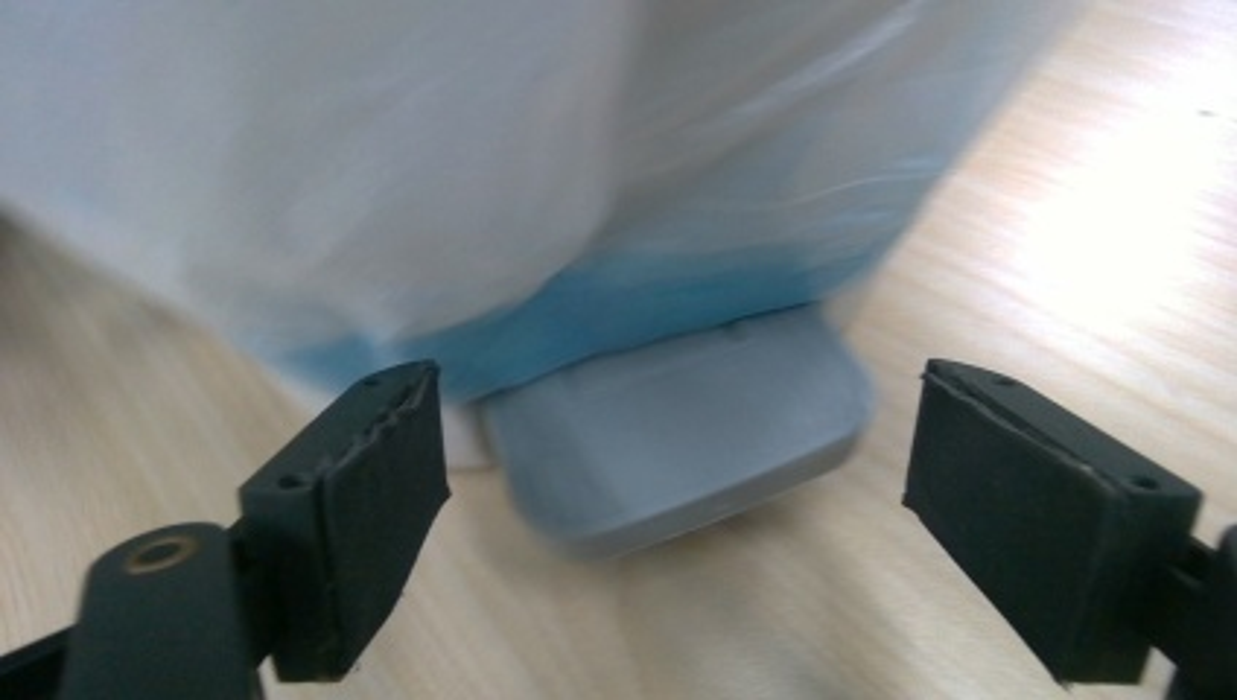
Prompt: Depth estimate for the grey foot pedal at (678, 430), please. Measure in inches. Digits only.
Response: 4.4

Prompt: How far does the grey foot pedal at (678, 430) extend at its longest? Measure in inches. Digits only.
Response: 2.8

